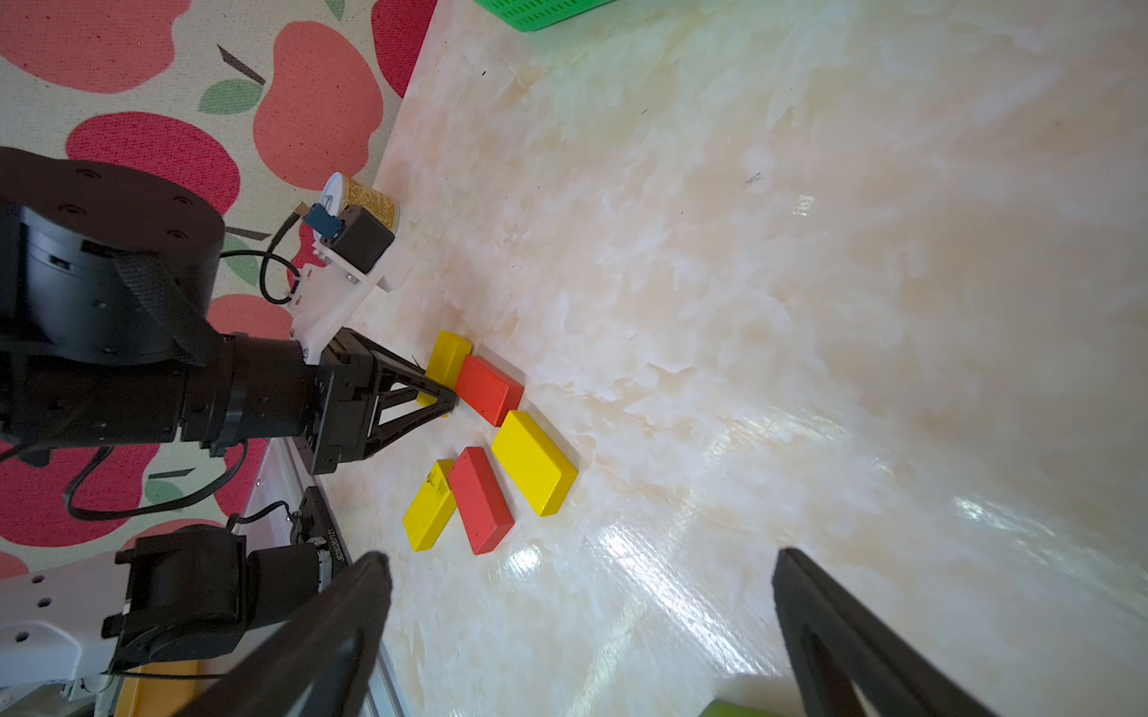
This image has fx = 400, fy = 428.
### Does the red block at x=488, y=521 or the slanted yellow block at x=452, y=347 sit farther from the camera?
slanted yellow block

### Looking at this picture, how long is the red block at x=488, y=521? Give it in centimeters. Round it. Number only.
7

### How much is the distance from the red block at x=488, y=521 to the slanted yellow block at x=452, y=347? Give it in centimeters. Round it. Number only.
13

